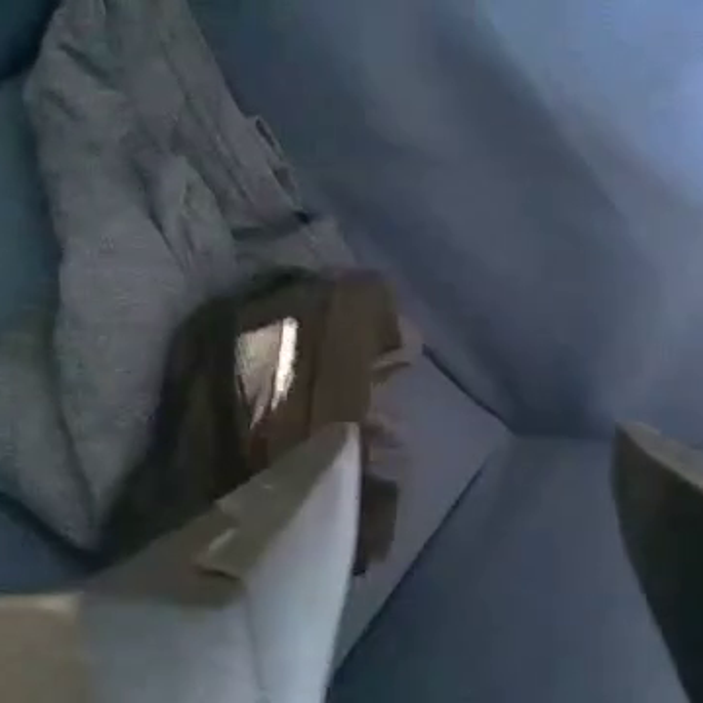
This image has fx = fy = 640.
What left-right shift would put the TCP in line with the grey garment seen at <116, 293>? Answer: left 5.5 inches
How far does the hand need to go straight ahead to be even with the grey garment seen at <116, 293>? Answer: 6.2 inches
